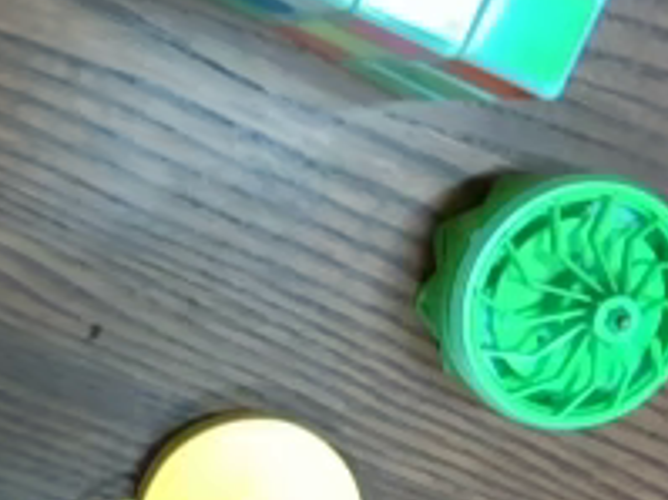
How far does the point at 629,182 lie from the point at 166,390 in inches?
3.99

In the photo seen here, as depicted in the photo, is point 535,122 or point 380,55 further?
point 535,122

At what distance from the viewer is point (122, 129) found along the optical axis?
223mm

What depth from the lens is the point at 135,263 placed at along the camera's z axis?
0.228 m

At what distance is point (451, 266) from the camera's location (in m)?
0.234

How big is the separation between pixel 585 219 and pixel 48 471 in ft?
0.399

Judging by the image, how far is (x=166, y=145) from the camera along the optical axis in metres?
0.226

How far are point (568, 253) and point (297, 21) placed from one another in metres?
0.073

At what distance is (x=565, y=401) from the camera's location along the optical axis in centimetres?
23.5

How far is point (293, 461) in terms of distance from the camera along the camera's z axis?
23.5 cm

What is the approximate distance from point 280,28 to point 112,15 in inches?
1.31

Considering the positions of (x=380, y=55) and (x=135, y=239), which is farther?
(x=135, y=239)

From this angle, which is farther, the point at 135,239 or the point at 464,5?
the point at 135,239

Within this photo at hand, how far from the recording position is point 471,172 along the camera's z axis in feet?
0.811

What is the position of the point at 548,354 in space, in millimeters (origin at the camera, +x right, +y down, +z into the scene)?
(42, 21, 233)

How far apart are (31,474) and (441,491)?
0.307ft

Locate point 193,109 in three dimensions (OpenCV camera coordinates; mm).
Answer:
(-29, -29, 227)

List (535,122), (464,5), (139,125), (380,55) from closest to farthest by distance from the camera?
(464,5)
(380,55)
(139,125)
(535,122)

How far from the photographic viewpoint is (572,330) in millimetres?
230

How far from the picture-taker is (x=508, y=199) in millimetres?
229

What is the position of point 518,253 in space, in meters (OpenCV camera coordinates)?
(0.035, 0.001, 0.229)

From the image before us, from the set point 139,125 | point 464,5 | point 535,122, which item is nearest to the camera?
point 464,5

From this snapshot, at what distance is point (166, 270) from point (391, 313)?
5.1 centimetres
